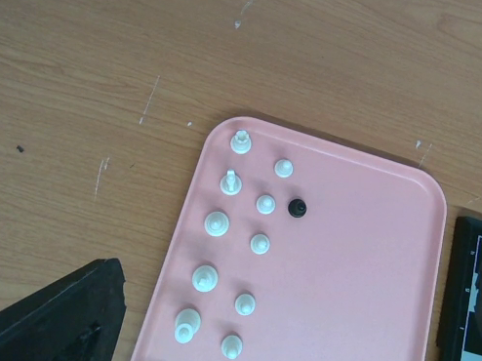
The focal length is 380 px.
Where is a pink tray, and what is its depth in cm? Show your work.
Location: (341, 287)
Endpoints: (170, 244), (435, 285)
Apparent size = sqrt((435 - 170)^2 + (285 - 244)^2) = 268 px
Real size ≈ 22.2 cm
Distance = focal length * real size / apparent size = 380 * 22.2 / 268 = 31.5 cm
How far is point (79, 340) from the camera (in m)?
0.08
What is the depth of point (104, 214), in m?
0.30
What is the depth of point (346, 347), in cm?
30.6
